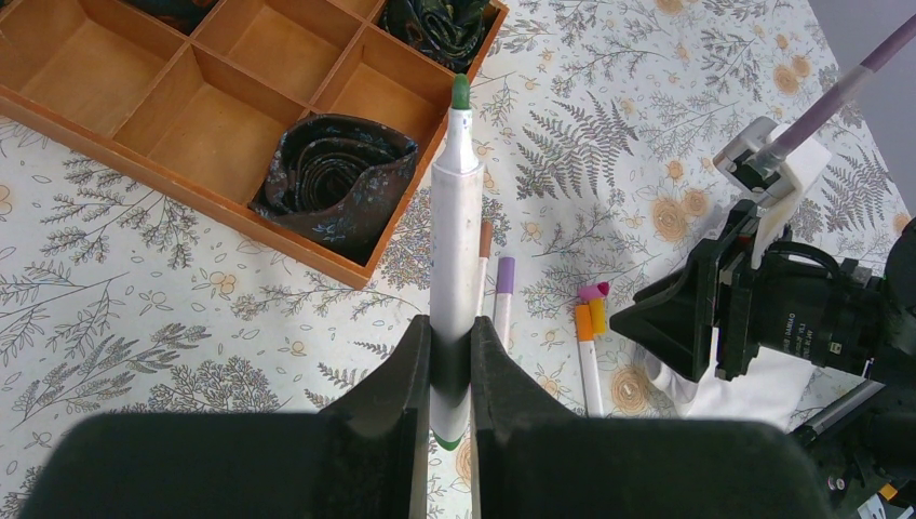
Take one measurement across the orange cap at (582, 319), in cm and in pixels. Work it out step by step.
Real size ≈ 3.1 cm
Endpoints: (581, 305), (586, 341)
Apparent size = √((586 - 581)² + (341 - 305)²) = 36 px
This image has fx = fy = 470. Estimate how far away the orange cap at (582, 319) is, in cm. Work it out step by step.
Depth = focal length · real size / apparent size = 470 · 3.1 / 36 = 40.5 cm
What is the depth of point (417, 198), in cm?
37.6
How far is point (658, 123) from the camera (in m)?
0.48
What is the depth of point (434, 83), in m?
0.37
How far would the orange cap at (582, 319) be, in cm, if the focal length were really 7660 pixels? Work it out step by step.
Depth = focal length · real size / apparent size = 7660 · 3.1 / 36 = 659.6 cm
